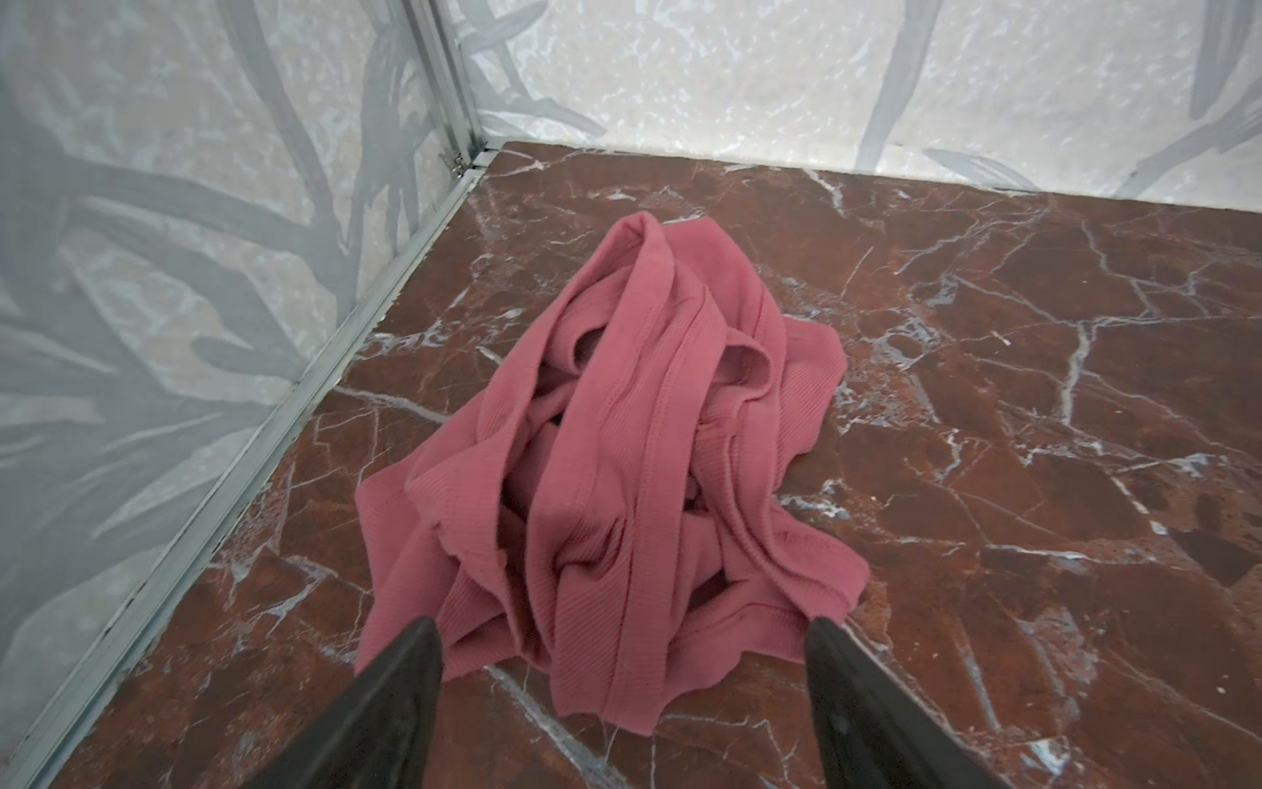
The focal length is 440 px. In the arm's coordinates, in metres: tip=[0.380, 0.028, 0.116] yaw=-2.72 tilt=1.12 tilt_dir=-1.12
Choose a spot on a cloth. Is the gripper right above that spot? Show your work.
Cloth: at (615, 444)
Going straight down, the gripper lands at: (634, 691)
Gap right in the image ≈ -0.006 m
Gap up in the image ≈ 0.083 m
Image right, in the arm's axes = (cos(yaw), sin(yaw)) = (cos(-2.72), sin(-2.72)) = (-0.912, -0.409)
Image up, in the arm's axes = (-sin(yaw), cos(yaw)) = (0.409, -0.912)
Move = gap right * image right + gap up * image up = -0.006 * (-0.912, -0.409) + 0.083 * (0.409, -0.912) = (0.039, -0.073) m
New position = tip + move = (0.380, 0.028) + (0.039, -0.073) = (0.419, -0.045) m
Length of the move = sqrt(0.039^2 + (-0.073)^2) = 0.083 m
Lined up (within 0.02 m)? 0.083 >= 0.02, so no
